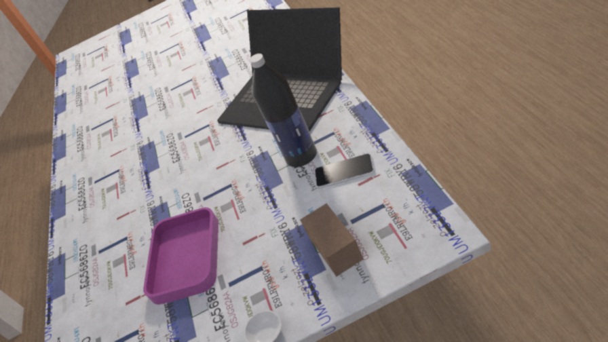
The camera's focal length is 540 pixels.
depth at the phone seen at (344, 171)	130 cm.
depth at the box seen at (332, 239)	109 cm.
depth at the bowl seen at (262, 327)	108 cm.
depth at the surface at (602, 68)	214 cm.
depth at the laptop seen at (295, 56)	162 cm.
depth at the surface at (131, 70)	207 cm.
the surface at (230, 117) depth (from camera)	161 cm.
